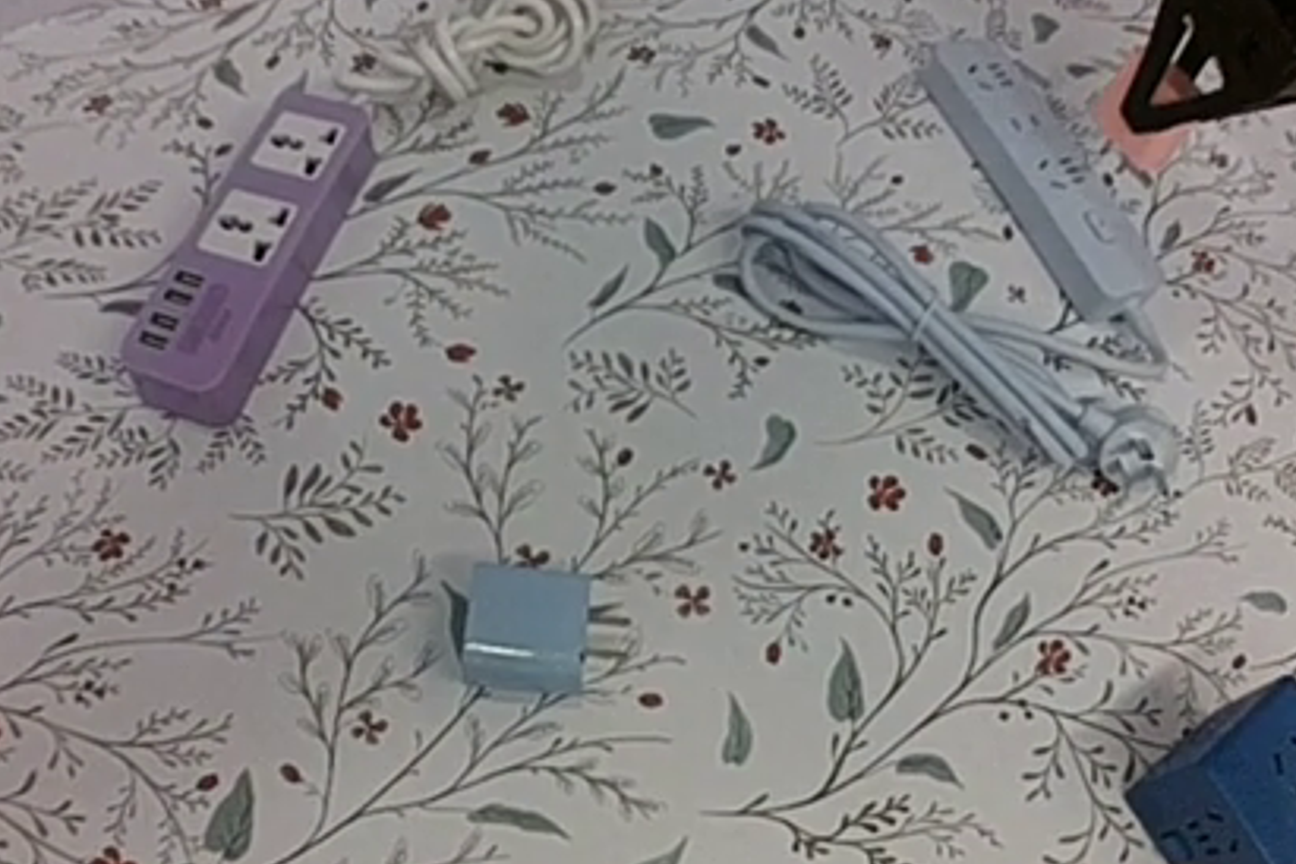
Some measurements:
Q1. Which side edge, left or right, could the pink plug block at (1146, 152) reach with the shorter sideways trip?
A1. Right.

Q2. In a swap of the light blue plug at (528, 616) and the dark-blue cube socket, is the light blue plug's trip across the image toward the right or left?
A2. Right.

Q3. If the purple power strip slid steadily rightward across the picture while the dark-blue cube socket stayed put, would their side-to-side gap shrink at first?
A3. Yes.

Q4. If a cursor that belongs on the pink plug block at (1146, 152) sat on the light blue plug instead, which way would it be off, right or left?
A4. Left.

